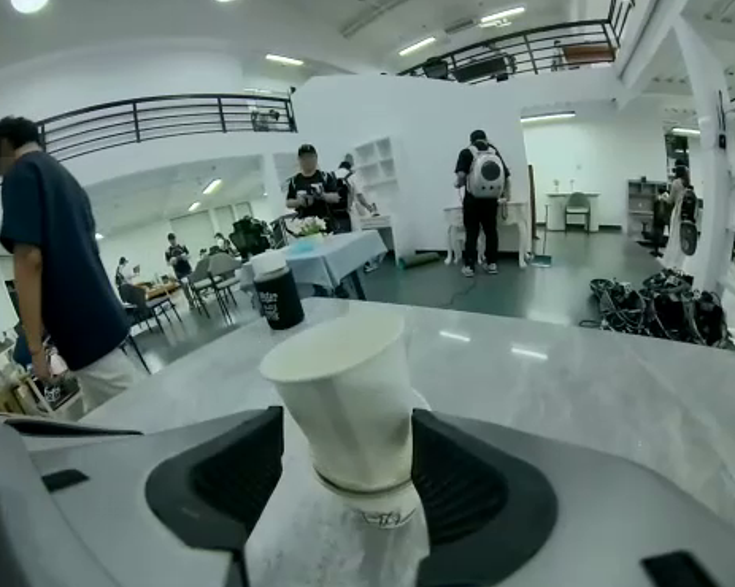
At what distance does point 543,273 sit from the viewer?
234.8cm

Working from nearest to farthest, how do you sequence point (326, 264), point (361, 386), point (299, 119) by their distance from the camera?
point (361, 386)
point (326, 264)
point (299, 119)

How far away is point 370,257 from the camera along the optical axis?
60.68 inches

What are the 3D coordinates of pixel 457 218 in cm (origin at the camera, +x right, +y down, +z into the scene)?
(113.9, -93.7, 287.3)

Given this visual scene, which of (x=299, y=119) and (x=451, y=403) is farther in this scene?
(x=299, y=119)

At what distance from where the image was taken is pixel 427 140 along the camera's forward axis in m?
3.00

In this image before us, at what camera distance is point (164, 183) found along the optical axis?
3.25 metres

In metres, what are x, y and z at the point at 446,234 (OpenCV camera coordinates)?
(1.147, -0.851, 3.353)

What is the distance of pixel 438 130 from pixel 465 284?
7.093 feet

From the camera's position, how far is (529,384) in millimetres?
240

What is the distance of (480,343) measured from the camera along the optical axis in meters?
0.33

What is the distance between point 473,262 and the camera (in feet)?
8.80

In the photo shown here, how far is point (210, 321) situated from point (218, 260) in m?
0.82

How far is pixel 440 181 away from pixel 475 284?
5.373ft

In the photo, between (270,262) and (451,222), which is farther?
(451,222)

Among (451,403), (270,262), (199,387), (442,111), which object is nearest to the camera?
(451,403)

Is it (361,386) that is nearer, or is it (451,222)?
(361,386)

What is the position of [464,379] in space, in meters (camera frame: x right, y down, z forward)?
(0.116, 0.102, 0.270)

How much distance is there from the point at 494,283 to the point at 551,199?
3359mm

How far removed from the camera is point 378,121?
10.660ft

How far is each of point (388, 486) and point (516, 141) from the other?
3606mm

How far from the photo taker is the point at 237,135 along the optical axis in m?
3.42

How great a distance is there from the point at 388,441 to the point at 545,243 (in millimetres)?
4281
